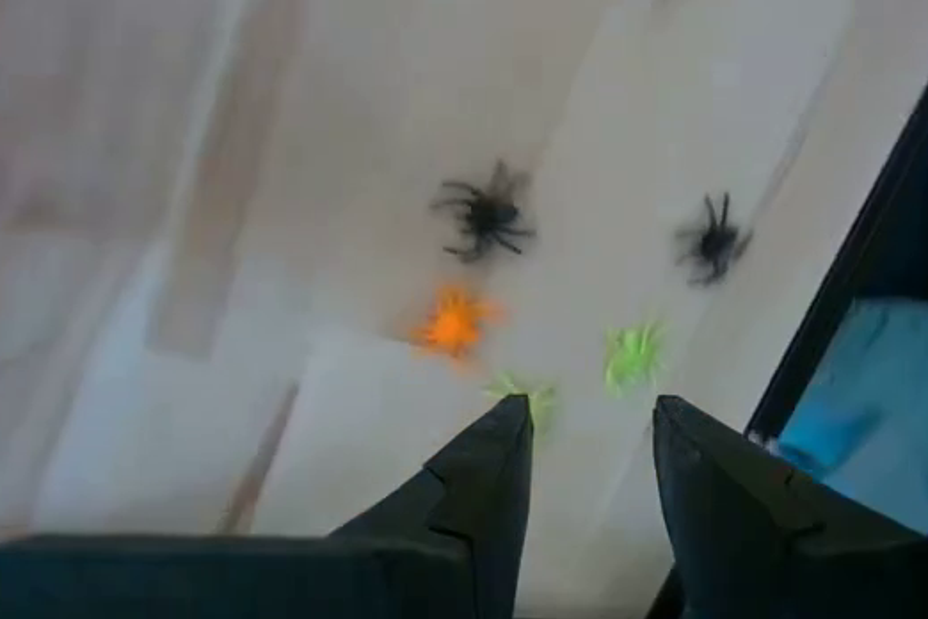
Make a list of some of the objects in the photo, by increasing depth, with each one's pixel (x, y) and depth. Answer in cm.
1. black toy spider: [488, 216], 19.0 cm
2. orange toy spider: [456, 324], 19.9 cm
3. black toy spider: [715, 246], 22.8 cm
4. green toy spider: [633, 356], 23.2 cm

